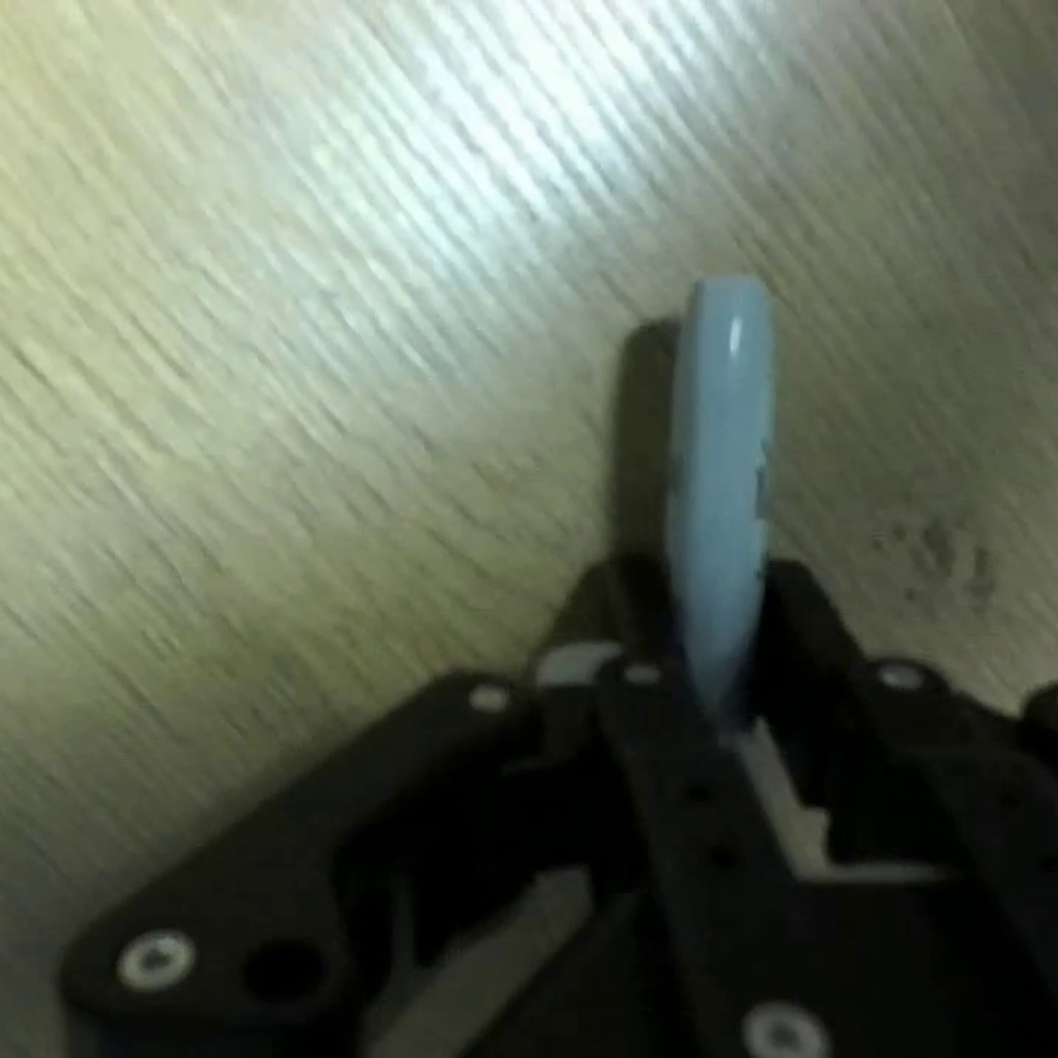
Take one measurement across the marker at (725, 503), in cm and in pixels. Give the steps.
Actual span ≈ 1.4 cm
Edges: (665, 500), (765, 505)
Apparent span = √((765 − 665)² + (505 − 500)²) = 100 px
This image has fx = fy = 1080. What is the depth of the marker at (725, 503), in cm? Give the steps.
Depth = focal length × actual span ÷ apparent span = 1080 × 1.4 ÷ 100 = 15.1 cm
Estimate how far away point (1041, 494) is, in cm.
18.8
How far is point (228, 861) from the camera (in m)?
0.094
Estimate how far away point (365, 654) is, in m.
0.170
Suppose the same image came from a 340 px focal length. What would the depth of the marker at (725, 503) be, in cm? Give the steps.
Depth = focal length × actual span ÷ apparent span = 340 × 1.4 ÷ 100 = 4.8 cm
